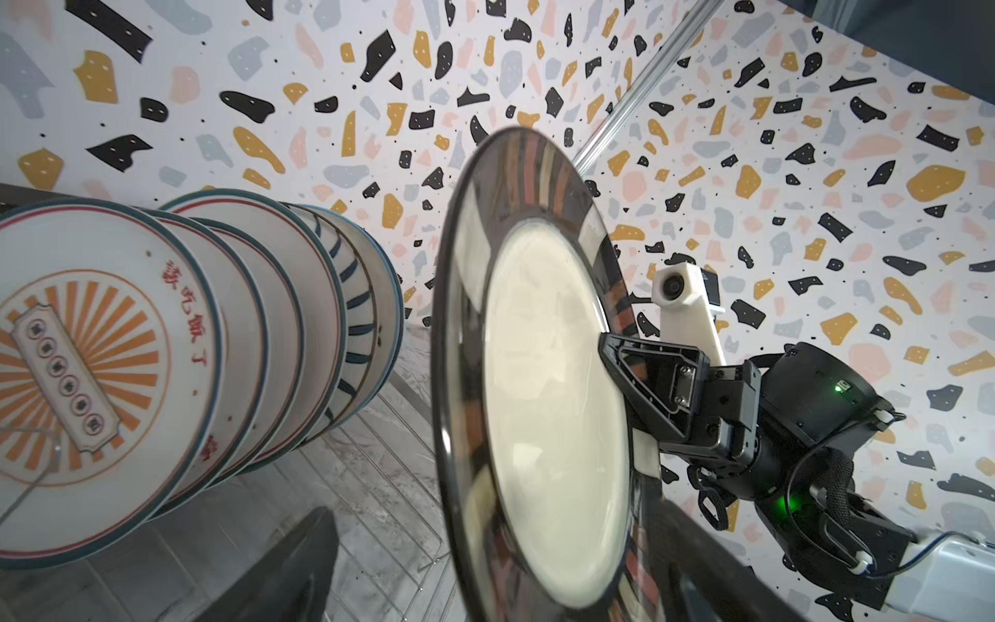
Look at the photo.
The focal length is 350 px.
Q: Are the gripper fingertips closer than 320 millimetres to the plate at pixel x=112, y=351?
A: yep
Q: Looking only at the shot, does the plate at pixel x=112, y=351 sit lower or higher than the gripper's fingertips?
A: higher
